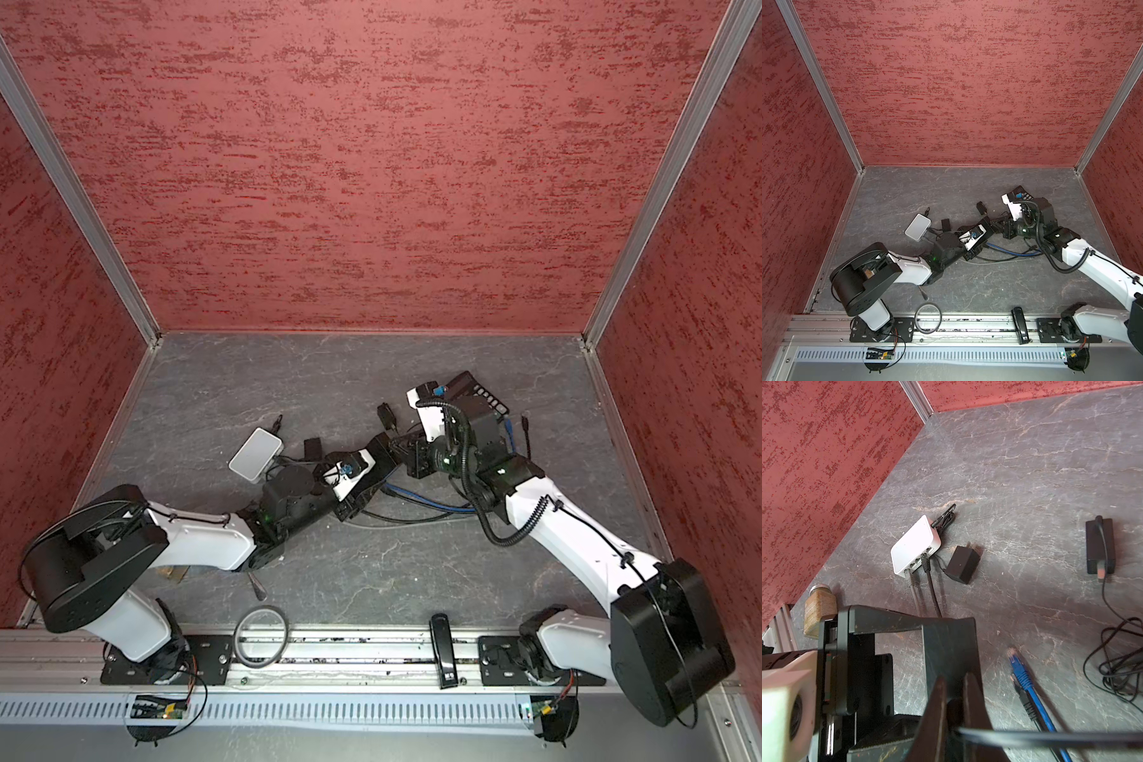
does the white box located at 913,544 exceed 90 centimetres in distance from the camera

no

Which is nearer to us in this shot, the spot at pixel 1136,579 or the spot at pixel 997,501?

spot at pixel 1136,579

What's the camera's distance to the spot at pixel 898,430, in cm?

68.7

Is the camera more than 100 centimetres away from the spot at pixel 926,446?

no

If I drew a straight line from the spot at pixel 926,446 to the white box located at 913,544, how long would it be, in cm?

35.6

